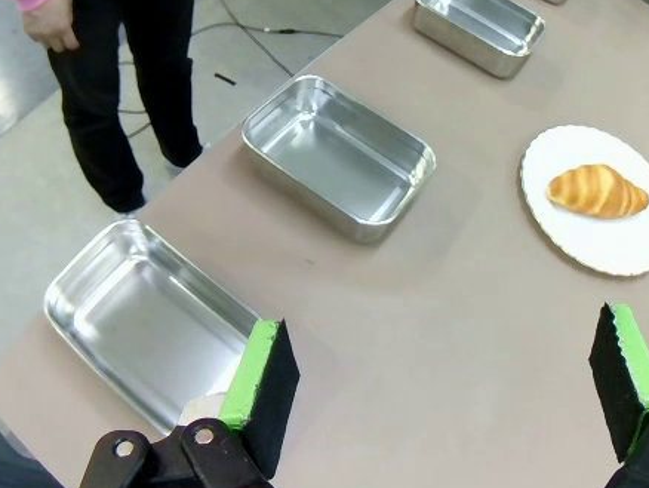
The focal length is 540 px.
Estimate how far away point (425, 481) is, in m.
0.424
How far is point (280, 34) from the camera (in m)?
1.985
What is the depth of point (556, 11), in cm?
89.5
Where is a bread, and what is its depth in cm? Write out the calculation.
Location: (596, 190)
Edge pixels: (598, 163), (598, 217)
Size in pixels = 217 − 163 = 54 px
True size ≈ 6.6 cm
Distance from the camera = focal length × true size / size in pixels = 540 × 6.6 / 54 = 66.0 cm
